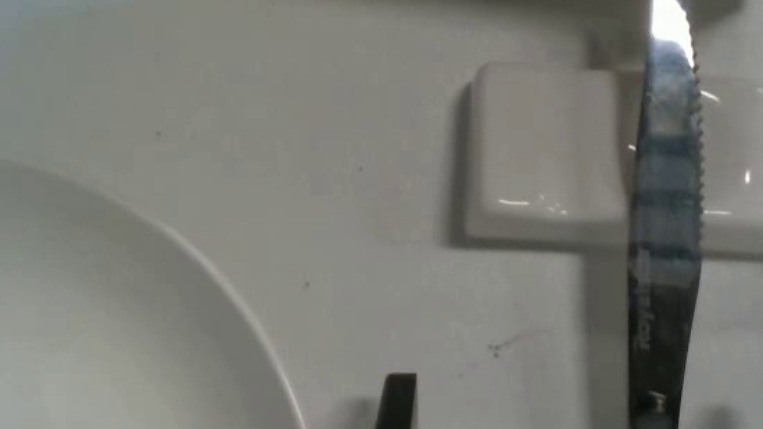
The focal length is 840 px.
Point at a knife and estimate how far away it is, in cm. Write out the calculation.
Location: (665, 332)
Edge pixels: (628, 242), (699, 243)
Apparent size = √((699 − 628)² + (243 − 242)²) = 71 px
Real size ≈ 1.7 cm
Depth = focal length × real size ÷ apparent size = 840 × 1.7 ÷ 71 = 20.1 cm
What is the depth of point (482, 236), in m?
0.210
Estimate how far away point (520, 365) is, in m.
0.208
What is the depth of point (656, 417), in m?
0.201
